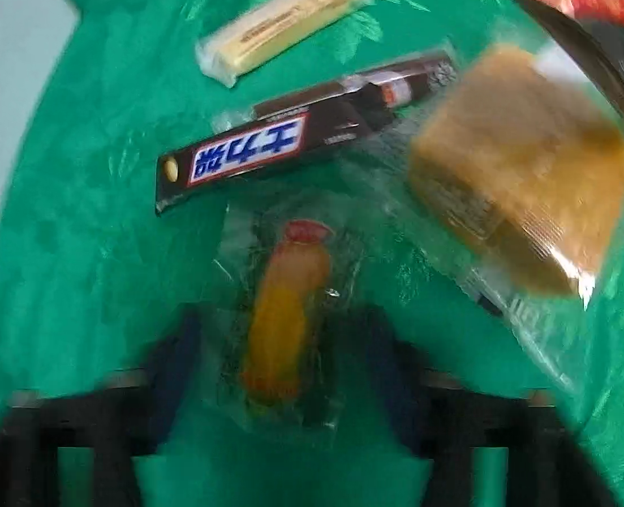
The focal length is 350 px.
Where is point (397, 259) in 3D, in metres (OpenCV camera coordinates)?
(0.033, 0.003, 0.134)

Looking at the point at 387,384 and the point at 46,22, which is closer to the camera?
the point at 387,384

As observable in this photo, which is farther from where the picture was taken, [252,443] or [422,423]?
[252,443]

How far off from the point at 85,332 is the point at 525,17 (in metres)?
0.308

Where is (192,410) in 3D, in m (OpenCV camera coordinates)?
(-0.050, 0.069, 0.133)

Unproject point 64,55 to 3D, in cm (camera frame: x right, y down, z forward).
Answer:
(-20.7, -16.4, 20.5)

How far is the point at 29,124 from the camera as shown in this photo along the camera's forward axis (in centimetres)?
19.0

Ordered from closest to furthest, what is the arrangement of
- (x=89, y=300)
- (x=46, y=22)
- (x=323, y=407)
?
(x=323, y=407) → (x=89, y=300) → (x=46, y=22)

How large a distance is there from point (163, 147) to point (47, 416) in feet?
0.466

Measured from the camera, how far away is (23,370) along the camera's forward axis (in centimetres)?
15.1

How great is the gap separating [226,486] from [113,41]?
0.291m

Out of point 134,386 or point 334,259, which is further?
point 334,259

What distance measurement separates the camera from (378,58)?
0.506 feet

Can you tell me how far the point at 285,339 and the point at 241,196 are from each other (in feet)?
0.222

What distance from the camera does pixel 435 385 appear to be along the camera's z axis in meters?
0.078

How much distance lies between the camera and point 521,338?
117 mm

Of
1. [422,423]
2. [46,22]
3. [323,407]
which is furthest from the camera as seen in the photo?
[46,22]

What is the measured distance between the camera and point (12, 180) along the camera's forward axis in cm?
18.3

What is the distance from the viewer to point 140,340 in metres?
0.143

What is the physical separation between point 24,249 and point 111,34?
0.174 m

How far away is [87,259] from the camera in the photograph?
157mm

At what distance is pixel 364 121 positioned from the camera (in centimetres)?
11.7

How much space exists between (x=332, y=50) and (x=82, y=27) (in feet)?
0.780
